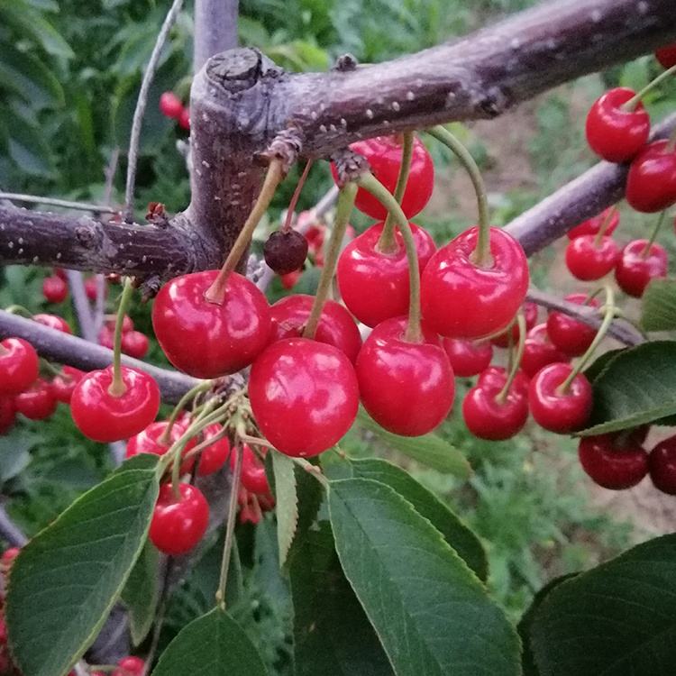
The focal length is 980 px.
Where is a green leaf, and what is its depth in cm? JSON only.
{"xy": [428, 510], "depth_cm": 25.2}
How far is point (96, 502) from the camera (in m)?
0.226
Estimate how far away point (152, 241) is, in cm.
19.2
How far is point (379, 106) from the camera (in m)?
0.171
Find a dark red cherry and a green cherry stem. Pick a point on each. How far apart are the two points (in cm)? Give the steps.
Dark red cherry: pixel (211, 324), depth ≈ 18.2 cm
Green cherry stem: pixel (409, 246), depth ≈ 18.4 cm
Difference across the image ≈ 4.0 cm
Depth difference = 18.4 − 18.2 = 0.2 cm
Total distance = √(difference across the image² + depth difference²) = √(4.0² + 0.2²) = 4.0 cm
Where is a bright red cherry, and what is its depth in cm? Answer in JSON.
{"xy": [303, 396], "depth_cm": 18.5}
